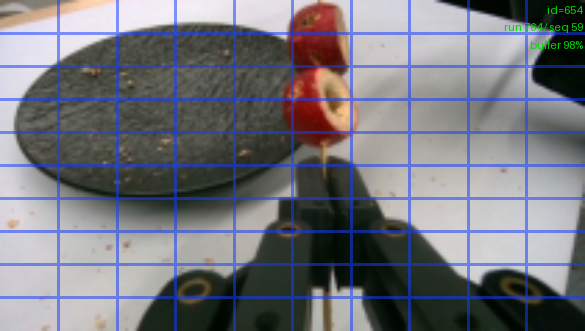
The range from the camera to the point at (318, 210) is 0.077 metres.
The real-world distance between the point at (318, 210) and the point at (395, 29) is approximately 0.352 metres.
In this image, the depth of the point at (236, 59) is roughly 0.267 metres.
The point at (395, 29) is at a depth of 0.358 metres.
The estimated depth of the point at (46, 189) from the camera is 0.178 metres.
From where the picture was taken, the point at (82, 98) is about 0.214 metres away.
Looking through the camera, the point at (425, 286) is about 0.052 metres away.
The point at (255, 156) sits 0.179 metres from the camera.
